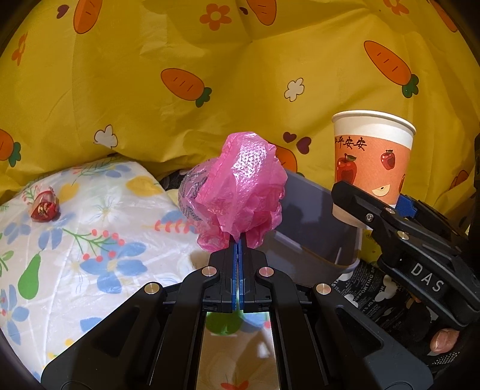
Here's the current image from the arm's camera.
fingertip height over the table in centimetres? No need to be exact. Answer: 12
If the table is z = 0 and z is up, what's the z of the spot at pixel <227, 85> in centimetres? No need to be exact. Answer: 19
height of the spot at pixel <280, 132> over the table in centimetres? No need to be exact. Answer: 11
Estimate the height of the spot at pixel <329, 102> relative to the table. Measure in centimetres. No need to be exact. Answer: 23
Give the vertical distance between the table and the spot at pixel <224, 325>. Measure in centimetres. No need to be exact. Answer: 0
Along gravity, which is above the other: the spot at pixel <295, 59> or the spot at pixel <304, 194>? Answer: spot at pixel <295, 59>
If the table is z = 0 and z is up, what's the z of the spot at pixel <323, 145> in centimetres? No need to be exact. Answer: 11
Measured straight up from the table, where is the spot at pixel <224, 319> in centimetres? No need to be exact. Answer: 0
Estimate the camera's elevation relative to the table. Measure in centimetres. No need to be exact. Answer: 22
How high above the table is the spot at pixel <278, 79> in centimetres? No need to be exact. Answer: 24
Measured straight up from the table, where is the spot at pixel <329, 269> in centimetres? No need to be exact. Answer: 8
